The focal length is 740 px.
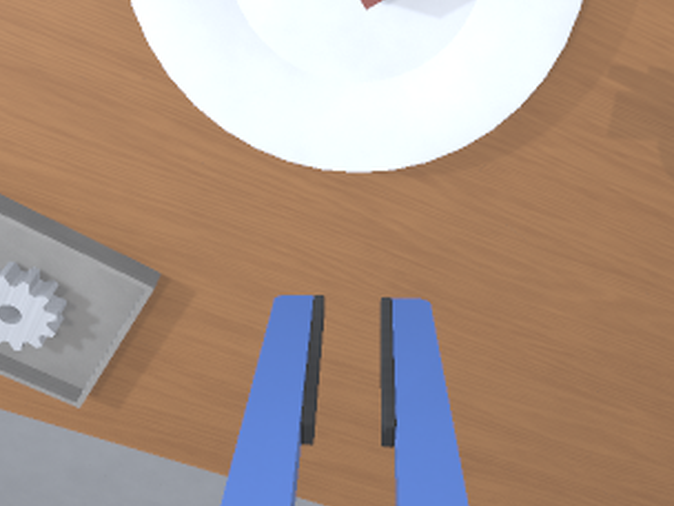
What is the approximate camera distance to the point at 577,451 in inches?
20.16

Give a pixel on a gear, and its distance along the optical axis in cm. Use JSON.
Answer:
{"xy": [14, 305], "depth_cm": 44.3}

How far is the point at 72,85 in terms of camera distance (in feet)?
1.247

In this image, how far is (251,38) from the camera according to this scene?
13.93 inches

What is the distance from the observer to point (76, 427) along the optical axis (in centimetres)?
52.5
